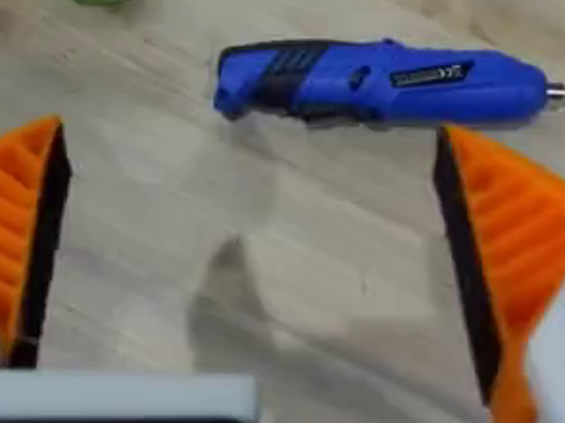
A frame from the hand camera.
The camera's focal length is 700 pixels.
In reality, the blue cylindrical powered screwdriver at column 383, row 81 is 5 centimeters wide.
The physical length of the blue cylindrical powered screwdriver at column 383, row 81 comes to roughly 22 centimeters.
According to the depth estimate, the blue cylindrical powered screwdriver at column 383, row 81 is 42 centimeters from the camera.
